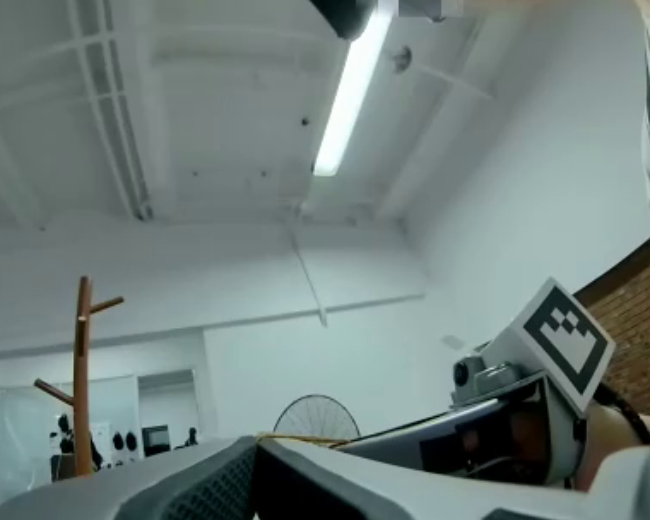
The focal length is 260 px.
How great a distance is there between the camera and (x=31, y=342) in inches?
45.42

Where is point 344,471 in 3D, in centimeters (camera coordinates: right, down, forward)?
(1.0, 6.7, 6.9)

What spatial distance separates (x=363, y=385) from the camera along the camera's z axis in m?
2.12

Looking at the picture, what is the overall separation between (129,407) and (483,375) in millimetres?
4144

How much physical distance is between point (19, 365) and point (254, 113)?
482.1 centimetres

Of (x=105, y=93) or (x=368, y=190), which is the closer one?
(x=105, y=93)

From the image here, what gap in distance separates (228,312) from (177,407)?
9.379ft

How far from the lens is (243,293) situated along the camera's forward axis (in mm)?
2149

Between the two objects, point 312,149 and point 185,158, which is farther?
point 312,149

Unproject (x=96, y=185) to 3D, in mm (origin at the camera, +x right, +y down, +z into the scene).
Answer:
(-2090, -837, 1866)

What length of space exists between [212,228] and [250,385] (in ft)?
5.20

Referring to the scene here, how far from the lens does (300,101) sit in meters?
2.08

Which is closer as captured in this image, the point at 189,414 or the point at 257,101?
the point at 257,101

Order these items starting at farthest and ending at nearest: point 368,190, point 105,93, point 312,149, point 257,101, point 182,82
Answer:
1. point 368,190
2. point 312,149
3. point 257,101
4. point 182,82
5. point 105,93

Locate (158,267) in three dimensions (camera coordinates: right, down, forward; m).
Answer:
(-1.466, 0.022, 1.995)

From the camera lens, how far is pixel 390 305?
268.9cm

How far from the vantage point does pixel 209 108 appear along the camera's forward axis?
184.3 centimetres

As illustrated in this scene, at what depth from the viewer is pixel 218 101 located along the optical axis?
72.18 inches

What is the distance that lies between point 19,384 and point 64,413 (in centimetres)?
97.4

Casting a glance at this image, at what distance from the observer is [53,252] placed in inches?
65.21

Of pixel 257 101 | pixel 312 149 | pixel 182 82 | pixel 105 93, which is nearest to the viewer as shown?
pixel 105 93

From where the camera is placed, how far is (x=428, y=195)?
300.7 centimetres

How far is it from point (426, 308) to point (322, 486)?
3029 millimetres
